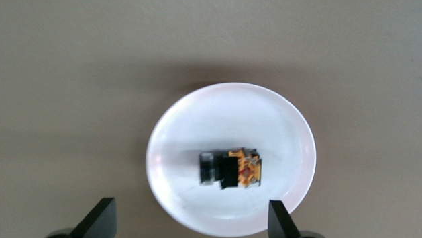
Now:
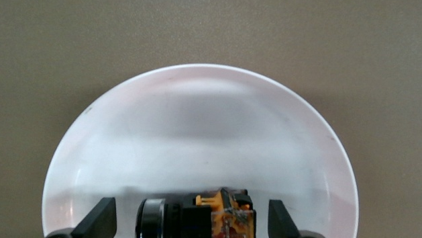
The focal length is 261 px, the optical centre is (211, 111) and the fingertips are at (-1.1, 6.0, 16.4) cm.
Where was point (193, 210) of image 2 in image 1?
[228, 159]
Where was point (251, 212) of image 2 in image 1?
[258, 159]
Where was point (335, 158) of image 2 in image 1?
[305, 132]
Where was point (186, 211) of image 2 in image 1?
[224, 159]
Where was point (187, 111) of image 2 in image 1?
[222, 105]
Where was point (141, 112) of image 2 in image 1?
[197, 107]
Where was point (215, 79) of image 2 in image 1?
[239, 89]
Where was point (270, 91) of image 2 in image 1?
[269, 96]
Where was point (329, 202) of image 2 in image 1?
[301, 155]
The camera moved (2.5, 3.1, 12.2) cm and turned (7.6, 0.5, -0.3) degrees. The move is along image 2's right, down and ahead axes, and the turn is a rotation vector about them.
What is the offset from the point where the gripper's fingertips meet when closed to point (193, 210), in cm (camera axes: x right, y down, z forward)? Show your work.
Same point in image 1: (228, 159)
Lens distortion: small
Without the rotation = (228, 159) rotated by (-7.6, -0.5, 0.3) degrees = (226, 196)
Shift in x = 226 - 193 = 33 px
Pixels from centre = 226 - 211 = 15 px
Depth = (focal length * move right - pixels from centre * move ahead) / shift = (261 * 2.5 - 15 * 12.2) / 33 = (652.5 - 183) / 33 = 469.5 / 33 = 14.2 cm
Right of the camera = (x - centre x) * depth / focal length = (193 - 211) * 14.2 / 261 = -1.0 cm
Down from the camera = (y - centre y) * depth / focal length = (210 - 111) * 14.2 / 261 = 5.4 cm
Offset = (right, down, depth) - fingertips = (-1.0, 5.4, 14.2) - (-1.1, 6.0, 16.4) = (0.1, -0.6, -2.2) cm
Would closing now pinch that exact spot? yes
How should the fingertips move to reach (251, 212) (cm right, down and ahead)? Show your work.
Same point in image 1: (258, 159)
Lens distortion: small
Without the rotation = (258, 159) rotated by (-7.6, -0.5, 0.3) degrees = (257, 196)
Shift in y = 196 - 212 = -16 px
Pixels from centre = 196 - 111 = 85 px
Depth = (focal length * move down - pixels from centre * move ahead) / shift = (261 * 3.1 - 85 * 12.2) / (-16) = (809.1 - 1037) / (-16) = -227.9 / (-16) = 14.2 cm
Right of the camera = (x - centre x) * depth / focal length = (251 - 211) * 14.2 / 261 = 2.2 cm
Down from the camera = (y - centre y) * depth / focal length = (212 - 111) * 14.2 / 261 = 5.5 cm
Offset = (right, down, depth) - fingertips = (2.2, 5.5, 14.2) - (-1.1, 6.0, 16.4) = (3.3, -0.5, -2.2) cm
Would closing now pinch that exact spot? maybe
